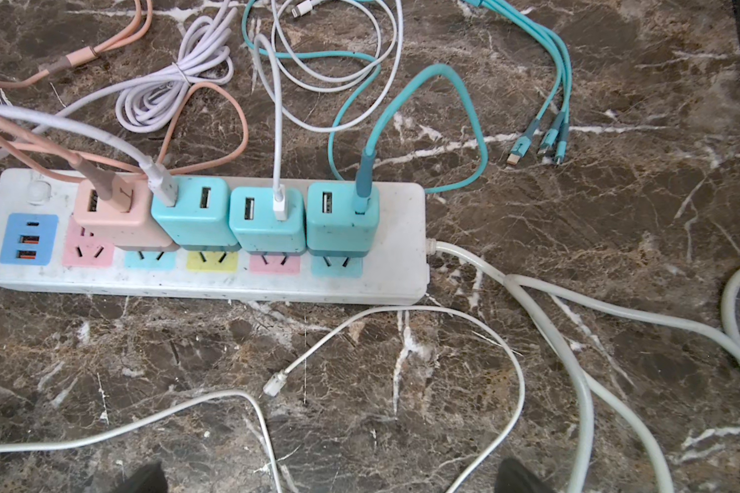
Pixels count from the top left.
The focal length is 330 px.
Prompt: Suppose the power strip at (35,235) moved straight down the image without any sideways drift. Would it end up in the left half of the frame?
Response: Yes

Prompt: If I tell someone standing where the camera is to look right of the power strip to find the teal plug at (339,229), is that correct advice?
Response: Yes

